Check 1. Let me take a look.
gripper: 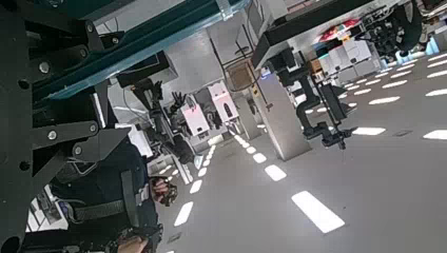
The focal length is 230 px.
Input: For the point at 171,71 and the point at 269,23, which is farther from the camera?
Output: the point at 171,71
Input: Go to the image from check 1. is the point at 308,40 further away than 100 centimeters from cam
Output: yes
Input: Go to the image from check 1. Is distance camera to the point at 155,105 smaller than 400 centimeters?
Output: yes
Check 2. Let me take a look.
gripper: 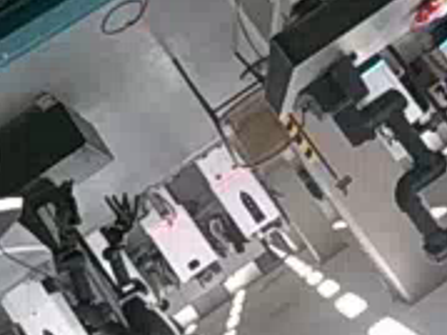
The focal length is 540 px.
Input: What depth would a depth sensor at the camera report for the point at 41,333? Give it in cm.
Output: 597 centimeters
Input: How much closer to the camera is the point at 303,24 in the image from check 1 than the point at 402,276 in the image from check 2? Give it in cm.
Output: 415 centimeters
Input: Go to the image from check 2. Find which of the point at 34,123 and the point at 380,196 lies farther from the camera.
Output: the point at 380,196
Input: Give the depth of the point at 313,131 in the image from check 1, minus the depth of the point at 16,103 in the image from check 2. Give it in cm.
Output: -95 centimeters
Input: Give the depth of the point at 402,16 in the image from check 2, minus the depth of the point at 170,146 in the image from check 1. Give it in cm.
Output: -83 centimeters
